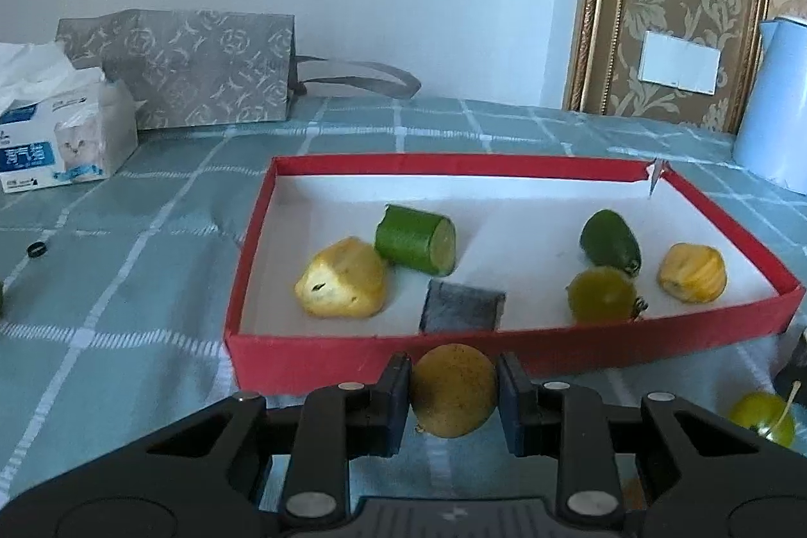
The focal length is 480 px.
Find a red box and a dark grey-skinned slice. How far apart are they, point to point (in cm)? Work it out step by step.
Red box: pixel (586, 352), depth ≈ 20.5 cm
Dark grey-skinned slice: pixel (463, 306), depth ≈ 19.4 cm
Gap in the image plane ≈ 5.9 cm
Depth gap = 20.5 - 19.4 = 1.1 cm
Straight-line distance = √(gap in the image plane² + depth gap²) = √(5.9² + 1.1²) = 6.0 cm
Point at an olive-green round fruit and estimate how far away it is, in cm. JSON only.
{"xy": [600, 296], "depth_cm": 22.6}
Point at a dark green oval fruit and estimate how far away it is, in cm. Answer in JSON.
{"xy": [608, 243], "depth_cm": 28.2}
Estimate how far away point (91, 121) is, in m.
0.306
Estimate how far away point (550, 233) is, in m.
0.327
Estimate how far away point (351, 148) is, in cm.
43.5
